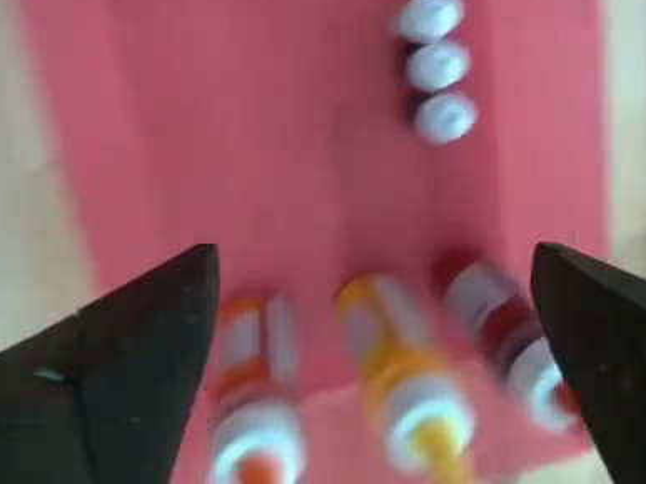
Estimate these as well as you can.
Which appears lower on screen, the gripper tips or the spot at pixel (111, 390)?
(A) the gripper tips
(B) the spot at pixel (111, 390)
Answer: B
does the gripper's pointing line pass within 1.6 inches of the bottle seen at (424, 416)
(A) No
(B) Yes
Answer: A
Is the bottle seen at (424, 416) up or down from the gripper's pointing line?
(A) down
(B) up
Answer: A
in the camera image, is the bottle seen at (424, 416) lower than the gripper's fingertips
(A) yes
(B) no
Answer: A
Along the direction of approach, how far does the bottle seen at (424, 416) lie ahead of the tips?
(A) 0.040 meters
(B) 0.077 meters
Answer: A
